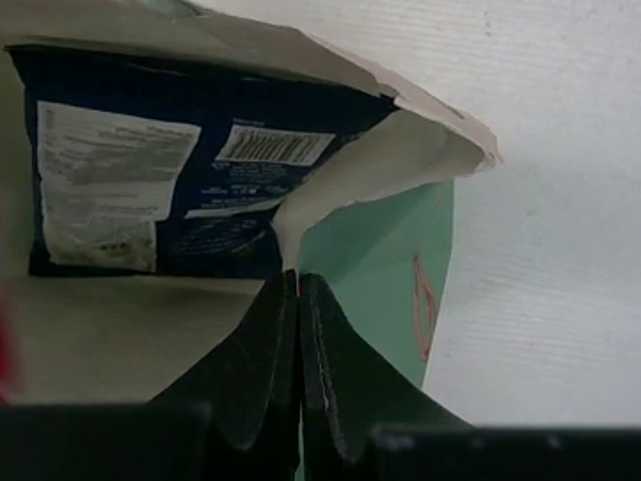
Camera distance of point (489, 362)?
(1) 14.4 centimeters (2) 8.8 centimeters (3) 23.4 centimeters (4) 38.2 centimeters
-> (4)
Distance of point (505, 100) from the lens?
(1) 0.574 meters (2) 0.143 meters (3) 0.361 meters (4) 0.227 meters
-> (3)
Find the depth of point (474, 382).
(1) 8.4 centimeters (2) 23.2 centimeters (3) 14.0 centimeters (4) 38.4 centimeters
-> (4)
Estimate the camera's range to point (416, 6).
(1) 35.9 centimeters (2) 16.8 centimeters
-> (1)
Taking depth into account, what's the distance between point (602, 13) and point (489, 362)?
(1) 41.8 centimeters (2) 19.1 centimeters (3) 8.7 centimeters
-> (2)
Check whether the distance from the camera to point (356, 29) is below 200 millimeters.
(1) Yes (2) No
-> (2)
